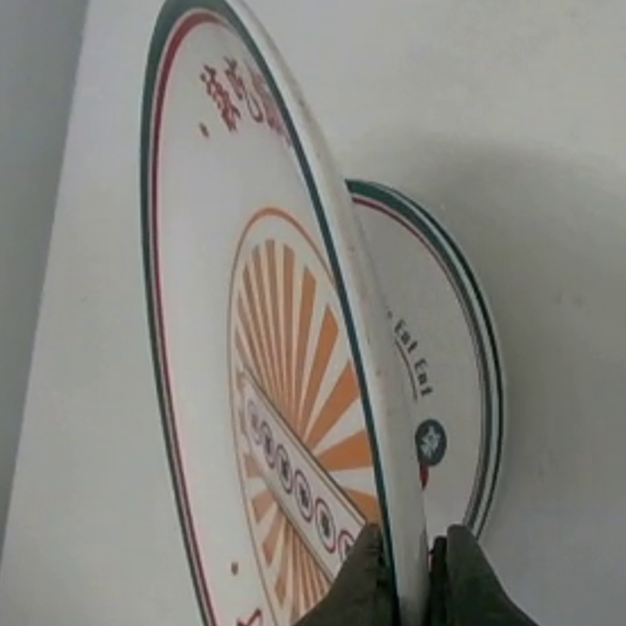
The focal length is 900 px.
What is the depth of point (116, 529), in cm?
48.0
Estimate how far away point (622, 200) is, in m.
0.278
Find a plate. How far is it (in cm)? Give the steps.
Location: (443, 330)
Edge pixels: (407, 195), (485, 529)
Size in the image = sqrt((485 - 407)^2 + (529 - 195)^2) = 343 px
Actual size ≈ 12.0 cm
Distance from the camera = focal length * actual size / size in the image = 900 * 12.0 / 343 = 31.5 cm
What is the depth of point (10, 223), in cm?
61.1
